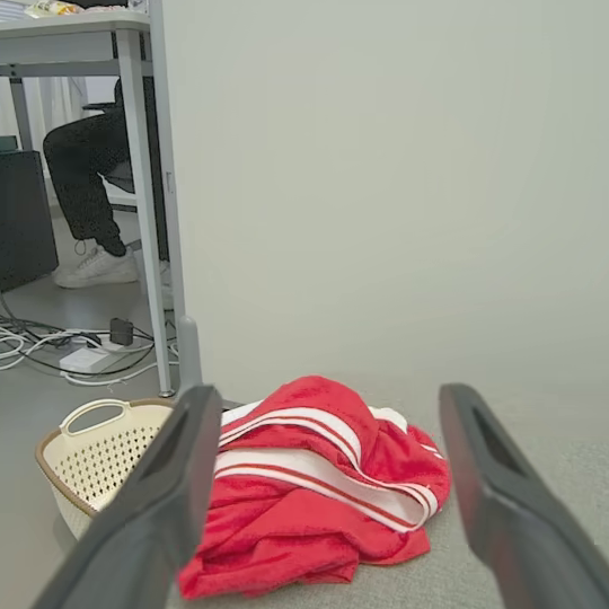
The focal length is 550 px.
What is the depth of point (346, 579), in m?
0.309
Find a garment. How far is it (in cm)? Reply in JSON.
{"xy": [312, 488], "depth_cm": 33.9}
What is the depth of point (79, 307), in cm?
189.6
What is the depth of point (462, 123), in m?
0.769
